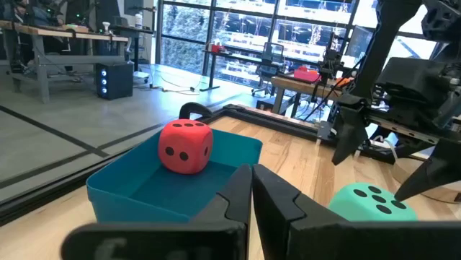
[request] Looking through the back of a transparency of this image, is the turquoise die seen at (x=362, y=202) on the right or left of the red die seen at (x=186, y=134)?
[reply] left
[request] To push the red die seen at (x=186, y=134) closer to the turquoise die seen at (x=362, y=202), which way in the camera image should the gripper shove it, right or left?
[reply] right
